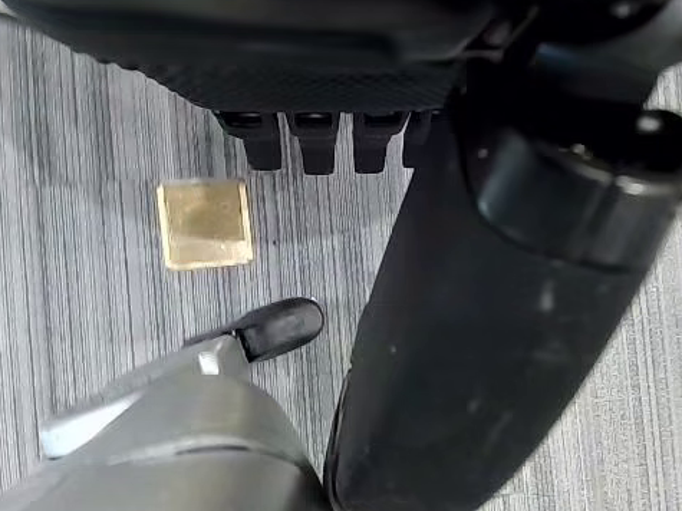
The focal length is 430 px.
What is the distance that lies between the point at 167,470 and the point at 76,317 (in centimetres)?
58.6

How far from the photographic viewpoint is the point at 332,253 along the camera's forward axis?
608mm

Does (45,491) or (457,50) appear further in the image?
(45,491)

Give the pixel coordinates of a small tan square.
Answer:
[204,221]

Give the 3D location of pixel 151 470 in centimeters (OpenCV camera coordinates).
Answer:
(-3.8, 4.3, 8.9)

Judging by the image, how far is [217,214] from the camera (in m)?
0.59

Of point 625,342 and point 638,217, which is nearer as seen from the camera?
point 638,217

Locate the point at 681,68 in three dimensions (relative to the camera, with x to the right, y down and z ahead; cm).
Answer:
(53.1, -29.3, 65.5)

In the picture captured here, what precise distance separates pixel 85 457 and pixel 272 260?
50.5 centimetres

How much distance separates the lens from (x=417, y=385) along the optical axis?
6.6cm

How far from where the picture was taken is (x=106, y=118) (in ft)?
1.91

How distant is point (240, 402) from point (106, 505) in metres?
0.04

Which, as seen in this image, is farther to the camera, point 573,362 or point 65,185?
point 65,185

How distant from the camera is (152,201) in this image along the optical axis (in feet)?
1.93

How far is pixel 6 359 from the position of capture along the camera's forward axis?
57.8cm

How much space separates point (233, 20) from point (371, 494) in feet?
0.27

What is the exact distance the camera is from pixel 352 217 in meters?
0.61

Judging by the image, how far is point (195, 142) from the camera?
23.32 inches
